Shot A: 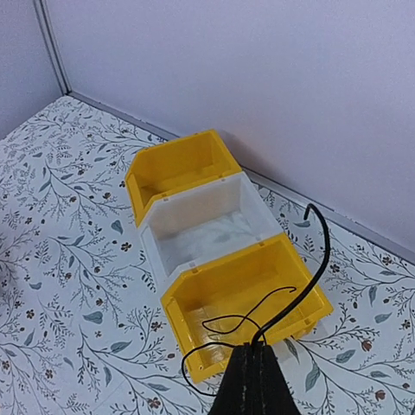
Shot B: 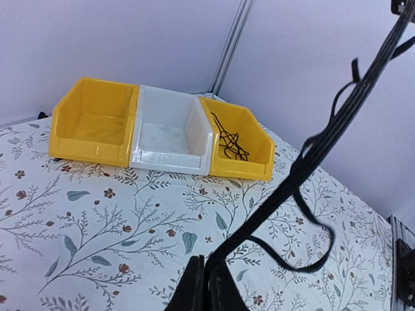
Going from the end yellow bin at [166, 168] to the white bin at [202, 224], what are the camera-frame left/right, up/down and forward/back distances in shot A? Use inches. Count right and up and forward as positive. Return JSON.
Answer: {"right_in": 2.9, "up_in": -3.7, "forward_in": -1.6}
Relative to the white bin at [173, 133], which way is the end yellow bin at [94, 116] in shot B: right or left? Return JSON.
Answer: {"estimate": "left"}
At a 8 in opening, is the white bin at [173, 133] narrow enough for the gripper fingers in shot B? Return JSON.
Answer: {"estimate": true}
